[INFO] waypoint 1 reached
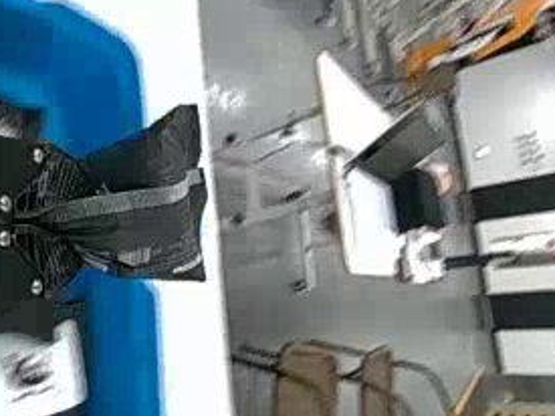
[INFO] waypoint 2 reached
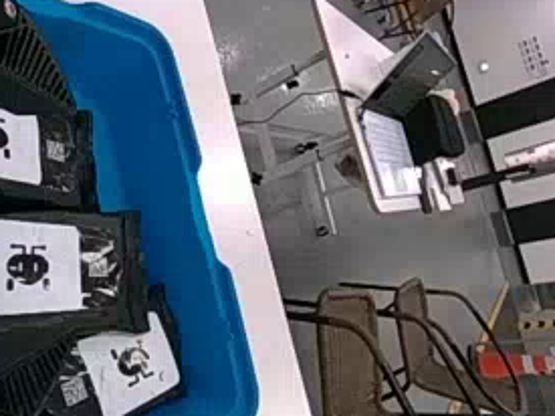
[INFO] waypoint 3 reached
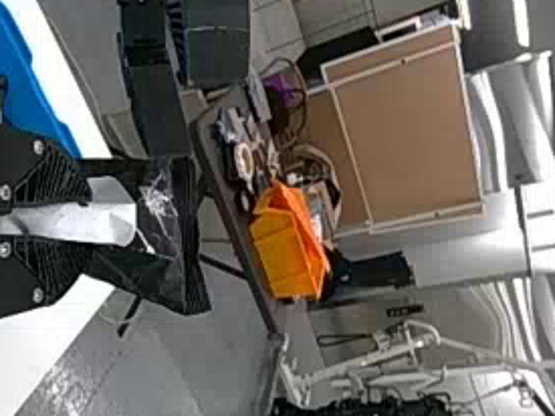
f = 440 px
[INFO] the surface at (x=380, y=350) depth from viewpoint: 11 ft
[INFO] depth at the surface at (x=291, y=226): 5 ft
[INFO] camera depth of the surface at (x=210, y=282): 9 ft
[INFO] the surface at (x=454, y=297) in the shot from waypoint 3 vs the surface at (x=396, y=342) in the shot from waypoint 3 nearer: The surface at (x=396, y=342) in the shot from waypoint 3
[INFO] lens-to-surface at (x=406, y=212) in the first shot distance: 5 ft
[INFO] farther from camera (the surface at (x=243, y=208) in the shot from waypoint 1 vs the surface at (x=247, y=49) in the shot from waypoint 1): The surface at (x=247, y=49) in the shot from waypoint 1
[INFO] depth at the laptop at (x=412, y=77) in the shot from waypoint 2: 4 ft
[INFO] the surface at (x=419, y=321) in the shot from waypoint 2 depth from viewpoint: 5 ft
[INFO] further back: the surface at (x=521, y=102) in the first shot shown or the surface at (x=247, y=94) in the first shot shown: The surface at (x=521, y=102) in the first shot shown
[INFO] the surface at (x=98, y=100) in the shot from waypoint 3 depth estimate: 7 ft
